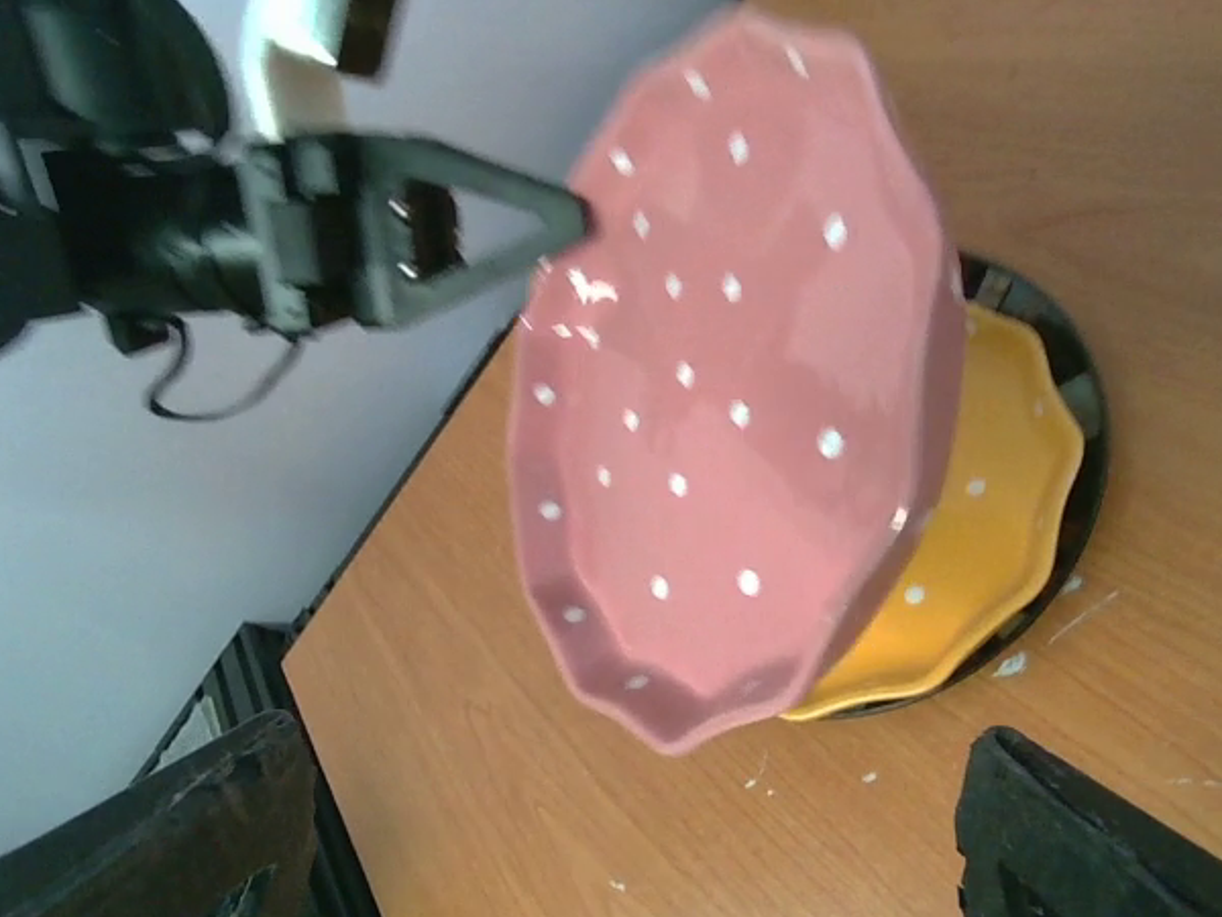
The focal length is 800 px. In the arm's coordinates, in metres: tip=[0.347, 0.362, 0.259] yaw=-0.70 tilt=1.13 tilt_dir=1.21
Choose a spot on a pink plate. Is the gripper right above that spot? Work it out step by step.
Pink plate: at (738, 380)
Spot straight below the gripper: (1069, 878)
Error right in the image ~ -0.021 m
Error up in the image ~ 0.112 m
Image right, in the arm's axes = (cos(yaw), sin(yaw)) = (cos(-0.70), sin(-0.70)) = (0.765, -0.644)
Image up, in the arm's axes = (-sin(yaw), cos(yaw)) = (0.644, 0.765)
Move = error right * image right + error up * image up = -0.021 * (0.765, -0.644) + 0.112 * (0.644, 0.765) = (0.056, 0.099) m
Goal = tip + move = (0.347, 0.362) + (0.056, 0.099) = (0.403, 0.461) m
Length of the move = sqrt(0.056**2 + 0.099**2) = 0.114 m
Lined up (within 0.02 m)? 0.114 >= 0.02, so no
